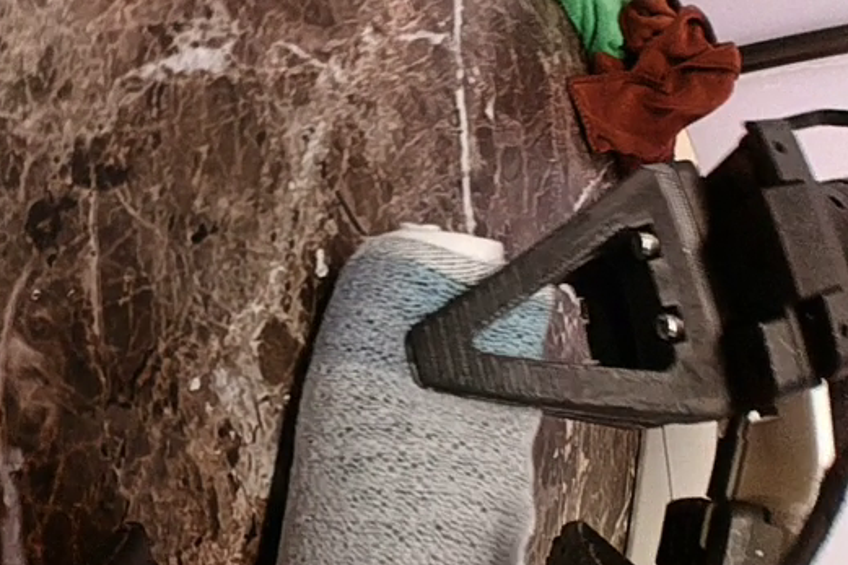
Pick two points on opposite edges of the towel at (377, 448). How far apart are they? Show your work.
Real size ≈ 5.6 cm
Edge pixels: (294, 441), (531, 462)
Apparent size = √((531 − 294)² + (462 − 441)²) = 238 px
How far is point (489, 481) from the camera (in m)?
0.12
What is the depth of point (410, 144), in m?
0.19
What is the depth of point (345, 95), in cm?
17.1
